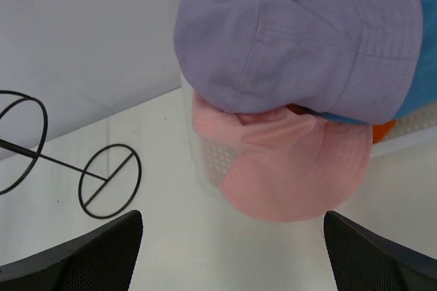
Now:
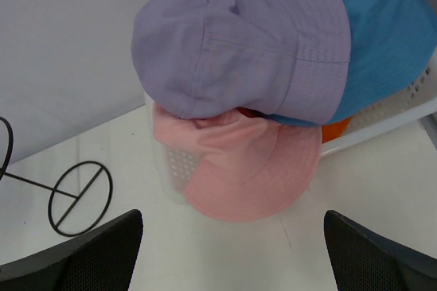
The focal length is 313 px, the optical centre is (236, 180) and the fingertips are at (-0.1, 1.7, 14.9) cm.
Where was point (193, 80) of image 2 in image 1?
[242, 73]
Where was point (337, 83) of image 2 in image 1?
[401, 81]
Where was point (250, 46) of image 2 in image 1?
[308, 38]
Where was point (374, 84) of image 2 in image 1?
out of view
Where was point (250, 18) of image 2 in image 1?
[311, 6]
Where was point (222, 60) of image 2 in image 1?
[276, 53]
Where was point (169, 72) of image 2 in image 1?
[215, 63]
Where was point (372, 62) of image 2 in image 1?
out of view
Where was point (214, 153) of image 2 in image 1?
[257, 151]
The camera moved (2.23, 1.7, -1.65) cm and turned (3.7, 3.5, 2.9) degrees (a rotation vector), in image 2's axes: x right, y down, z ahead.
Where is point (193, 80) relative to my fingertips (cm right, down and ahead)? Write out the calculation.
Same point in image 1: (242, 73)
Lens distortion: small
Corrected for the turn = (242, 73) rotated by (-3.7, -3.5, -2.9) degrees = (218, 95)
Shift in x = 218 − 193 = 25 px
Pixels from centre = 218 − 236 = -18 px
Depth = (focal length × move right − pixels from centre × move ahead) ÷ shift = (313 × 2.23 − (-18) × (-1.65)) ÷ 25 = (697.99 − 29.7) ÷ 25 = 668.29 ÷ 25 = 26.7 cm
Right of the camera = (x − centre x) × depth ÷ focal length = (193 − 236) × 26.7 ÷ 313 = -3.7 cm
Down from the camera = (y − centre y) × depth ÷ focal length = (80 − 180) × 26.7 ÷ 313 = -8.5 cm
Offset = (right, down, depth) − fingertips = (-3.7, -8.5, 26.7) − (-0.1, 1.7, 14.9) = (-3.6, -10.2, 11.8) cm
Would the fingertips close on that exact spot? no
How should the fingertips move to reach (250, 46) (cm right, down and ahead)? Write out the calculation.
Same point in image 1: (308, 38)
Lens distortion: small
Corrected for the turn = (308, 38) rotated by (-3.7, -3.5, -2.9) degrees = (280, 60)
Shift in x = 280 − 250 = 30 px
Pixels from centre = 280 − 236 = 44 px
Depth = (focal length × move right − pixels from centre × move ahead) ÷ shift = (313 × 2.23 − 44 × (-1.65)) ÷ 30 = (697.99 − (-72.6)) ÷ 30 = 770.59 ÷ 30 = 25.7 cm
Right of the camera = (x − centre x) × depth ÷ focal length = (250 − 236) × 25.7 ÷ 313 = 1.1 cm
Down from the camera = (y − centre y) × depth ÷ focal length = (46 − 180) × 25.7 ÷ 313 = -11.0 cm
Offset = (right, down, depth) − fingertips = (1.1, -11.0, 25.7) − (-0.1, 1.7, 14.9) = (1.2, -12.7, 10.8) cm
Would the fingertips close on that exact spot? no
